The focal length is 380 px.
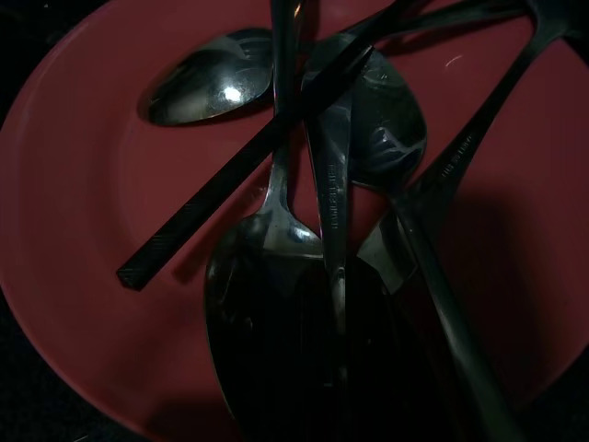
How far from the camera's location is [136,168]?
0.455ft

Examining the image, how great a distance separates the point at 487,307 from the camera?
10.9cm

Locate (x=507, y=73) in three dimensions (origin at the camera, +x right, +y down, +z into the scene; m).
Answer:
(0.078, -0.054, 0.139)

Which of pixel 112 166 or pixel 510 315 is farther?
pixel 112 166

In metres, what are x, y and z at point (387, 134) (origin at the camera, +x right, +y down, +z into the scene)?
(0.029, -0.027, 0.120)

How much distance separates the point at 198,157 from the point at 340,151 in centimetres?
5.4

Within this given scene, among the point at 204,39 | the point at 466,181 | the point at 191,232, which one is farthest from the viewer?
the point at 204,39

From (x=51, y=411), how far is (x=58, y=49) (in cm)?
12.9

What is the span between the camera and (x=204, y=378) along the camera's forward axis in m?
0.10

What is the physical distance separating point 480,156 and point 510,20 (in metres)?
0.06

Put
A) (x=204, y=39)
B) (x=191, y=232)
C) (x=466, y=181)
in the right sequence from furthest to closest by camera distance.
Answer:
(x=204, y=39), (x=466, y=181), (x=191, y=232)

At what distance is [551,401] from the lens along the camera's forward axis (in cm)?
10.5

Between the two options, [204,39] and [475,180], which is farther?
[204,39]

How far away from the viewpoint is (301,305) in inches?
3.48

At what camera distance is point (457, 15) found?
0.15 metres

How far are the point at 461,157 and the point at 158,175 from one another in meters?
0.10

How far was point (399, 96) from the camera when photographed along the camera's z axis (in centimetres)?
12.5

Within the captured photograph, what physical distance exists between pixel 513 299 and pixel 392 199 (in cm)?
4.5

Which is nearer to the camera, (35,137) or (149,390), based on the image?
(149,390)

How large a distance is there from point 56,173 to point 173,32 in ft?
0.24

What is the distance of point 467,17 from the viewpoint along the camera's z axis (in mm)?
147

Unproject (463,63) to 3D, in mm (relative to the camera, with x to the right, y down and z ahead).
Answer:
(65, -61, 145)

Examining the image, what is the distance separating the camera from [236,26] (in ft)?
0.52
